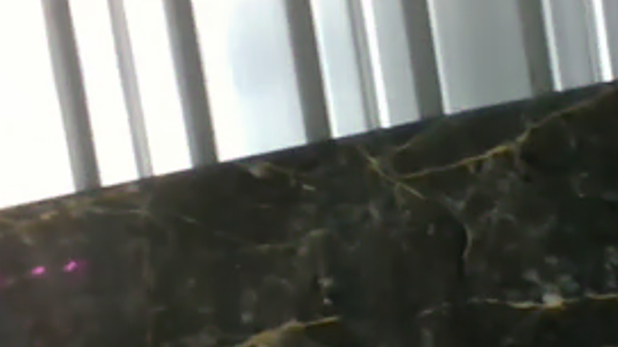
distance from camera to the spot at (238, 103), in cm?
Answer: 36.0 cm
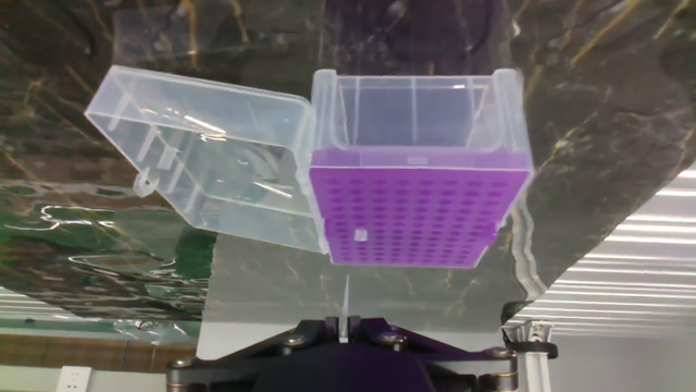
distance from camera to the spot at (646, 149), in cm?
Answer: 24.3 cm
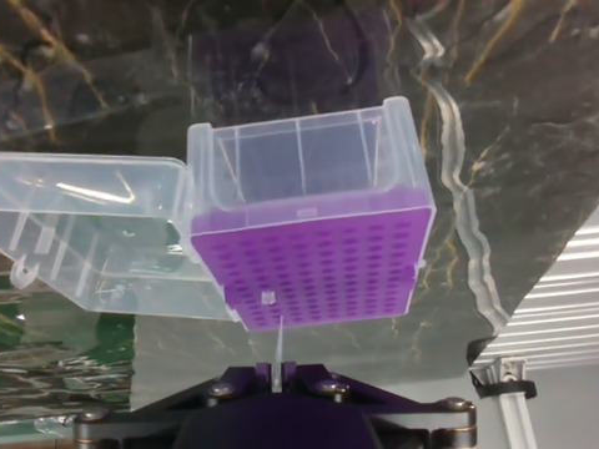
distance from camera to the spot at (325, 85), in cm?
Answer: 19.0 cm
